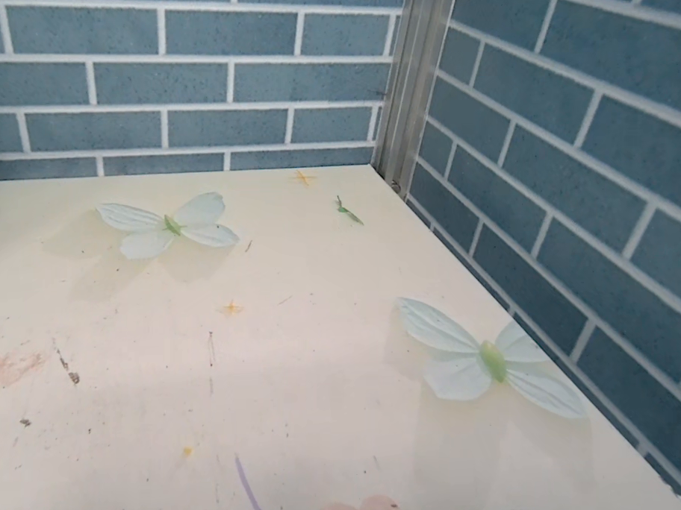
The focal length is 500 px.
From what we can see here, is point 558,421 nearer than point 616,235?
Yes

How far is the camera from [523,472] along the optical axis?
0.889ft

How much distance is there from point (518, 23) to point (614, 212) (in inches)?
5.91

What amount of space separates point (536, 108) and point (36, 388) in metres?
0.38

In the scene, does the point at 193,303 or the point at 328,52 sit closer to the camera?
the point at 193,303

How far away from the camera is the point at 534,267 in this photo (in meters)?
0.42

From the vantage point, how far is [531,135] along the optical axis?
1.336 ft

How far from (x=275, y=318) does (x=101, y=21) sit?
0.895ft

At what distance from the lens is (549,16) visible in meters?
0.38

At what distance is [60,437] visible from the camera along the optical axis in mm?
218

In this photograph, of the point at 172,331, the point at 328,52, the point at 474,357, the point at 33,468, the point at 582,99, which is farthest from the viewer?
the point at 328,52

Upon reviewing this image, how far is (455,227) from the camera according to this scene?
0.49 meters

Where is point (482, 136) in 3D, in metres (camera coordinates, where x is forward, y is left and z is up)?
(0.449, -0.112, 0.092)

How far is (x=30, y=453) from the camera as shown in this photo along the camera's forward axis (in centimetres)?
20.7

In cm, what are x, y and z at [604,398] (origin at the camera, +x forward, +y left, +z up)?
(37.3, -16.6, -8.7)

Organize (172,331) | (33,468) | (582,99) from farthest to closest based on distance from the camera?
(582,99)
(172,331)
(33,468)

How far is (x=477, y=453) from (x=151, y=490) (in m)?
0.16

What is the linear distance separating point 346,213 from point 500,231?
0.12 metres

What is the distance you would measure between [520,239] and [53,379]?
34.6 cm

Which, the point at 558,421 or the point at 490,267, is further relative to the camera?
the point at 490,267

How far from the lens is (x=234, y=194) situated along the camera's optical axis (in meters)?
0.44

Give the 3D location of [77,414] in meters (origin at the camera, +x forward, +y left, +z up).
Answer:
(0.230, 0.130, -0.074)

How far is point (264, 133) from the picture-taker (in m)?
0.50
